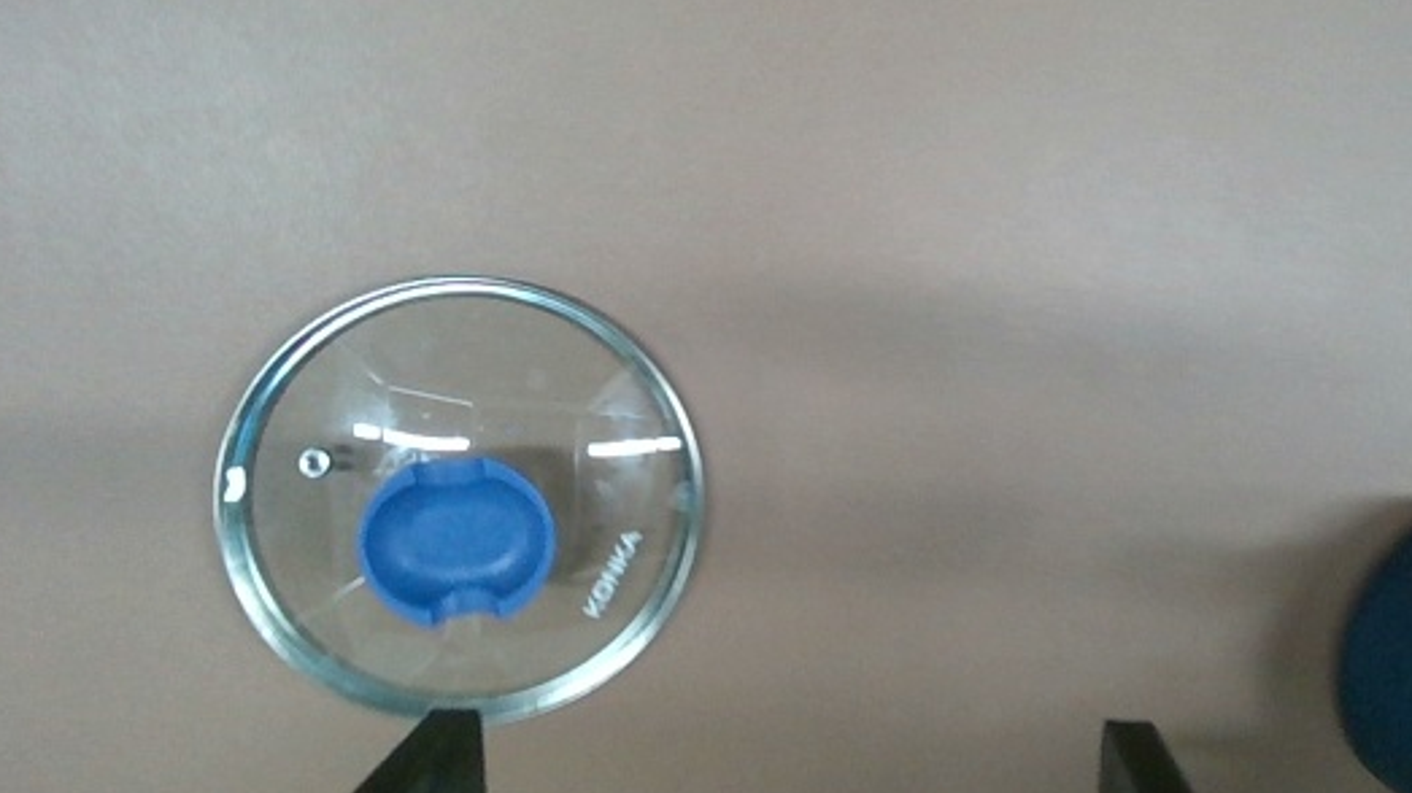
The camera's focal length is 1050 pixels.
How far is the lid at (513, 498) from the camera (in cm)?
38.0
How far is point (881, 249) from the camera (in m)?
0.424
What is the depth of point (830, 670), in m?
0.445
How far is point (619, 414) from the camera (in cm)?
40.8
